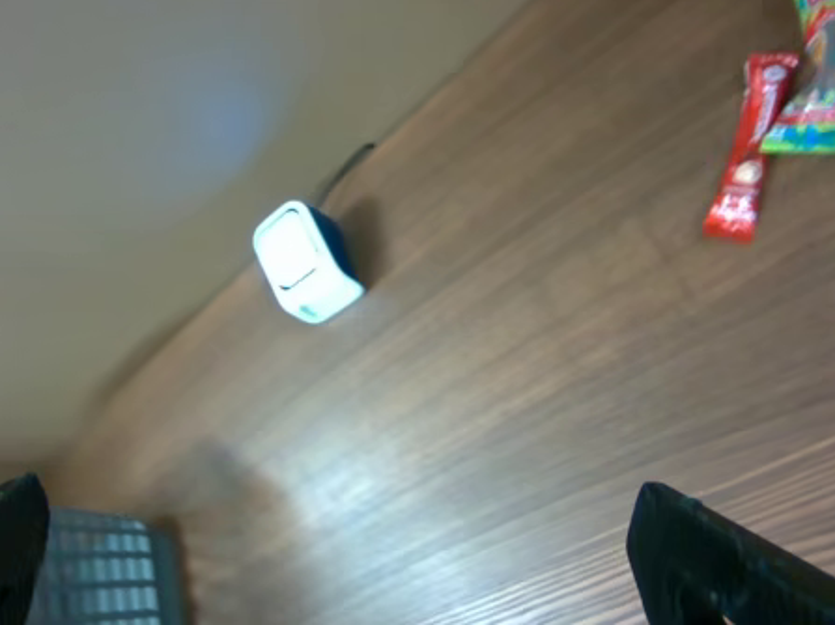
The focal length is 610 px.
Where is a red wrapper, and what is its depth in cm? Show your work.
Position in the image: (731, 217)
Edges: (726, 237), (774, 53)
Apparent size = √((774 − 726)² + (237 − 53)²) = 190 px
Real size ≈ 15.5 cm
Depth = focal length × real size / apparent size = 610 × 15.5 / 190 = 49.8 cm
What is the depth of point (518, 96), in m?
0.648
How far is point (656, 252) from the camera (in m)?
0.510
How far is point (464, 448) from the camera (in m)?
0.578
